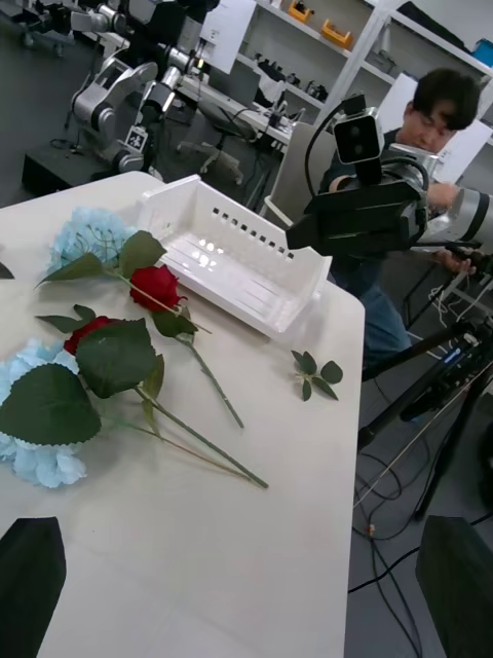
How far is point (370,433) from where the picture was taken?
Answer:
4.2 feet.
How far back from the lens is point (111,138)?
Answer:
6.7 feet.
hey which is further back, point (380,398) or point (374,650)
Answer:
Point (380,398).
